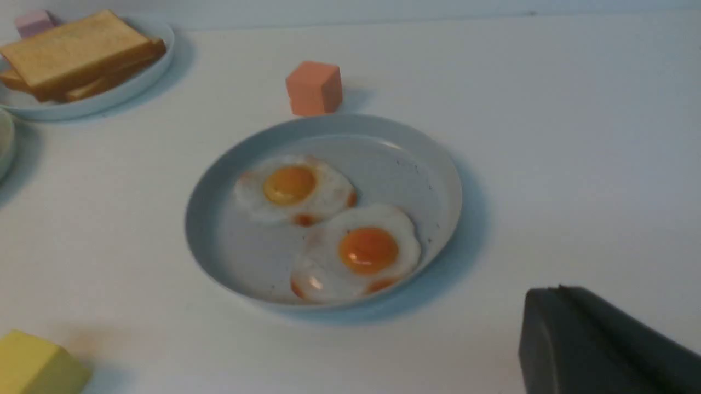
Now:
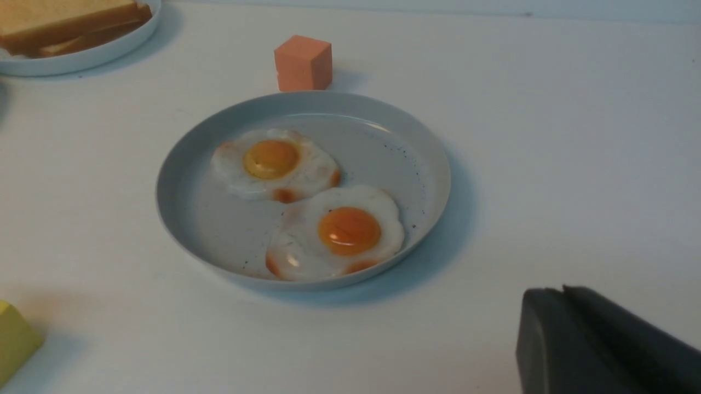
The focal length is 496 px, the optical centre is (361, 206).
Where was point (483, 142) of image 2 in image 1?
[493, 151]
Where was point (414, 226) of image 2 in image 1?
[430, 241]
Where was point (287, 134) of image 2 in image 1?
[303, 159]
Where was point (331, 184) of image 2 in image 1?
[347, 204]
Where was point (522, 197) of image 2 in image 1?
[534, 203]
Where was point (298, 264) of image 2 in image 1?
[321, 286]
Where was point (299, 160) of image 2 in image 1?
[316, 184]
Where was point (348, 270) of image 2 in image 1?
[370, 289]
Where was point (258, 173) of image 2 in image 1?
[278, 200]
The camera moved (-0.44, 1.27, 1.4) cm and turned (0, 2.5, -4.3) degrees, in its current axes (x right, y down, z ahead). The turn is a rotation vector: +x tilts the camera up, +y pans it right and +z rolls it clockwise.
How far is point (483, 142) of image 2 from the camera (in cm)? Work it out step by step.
In image 1: (493, 151)
Lens distortion: small
With the camera's turn undone = (493, 151) rotated by (0, -2.5, 4.3) degrees = (474, 161)
Disparity in y = 161 - 142 = 19 px
Pixels from centre = 161 - 206 = -45 px
Depth = (focal length * move down - pixels from centre * move ahead) / disparity = (496 * 1.27 - (-45) * 1.4) / 19 = (629.92 - (-63)) / 19 = 692.92 / 19 = 36.5 cm
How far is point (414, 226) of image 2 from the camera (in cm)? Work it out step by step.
In image 1: (430, 241)
Lens distortion: small
With the camera's turn undone = (430, 241) rotated by (0, -2.5, 4.3) degrees = (405, 245)
Disparity in y = 245 - 226 = 19 px
Pixels from centre = 245 - 206 = 39 px
Depth = (focal length * move down - pixels from centre * move ahead) / disparity = (496 * 1.27 - 39 * 1.4) / 19 = (629.92 - 54.6) / 19 = 575.32 / 19 = 30.3 cm
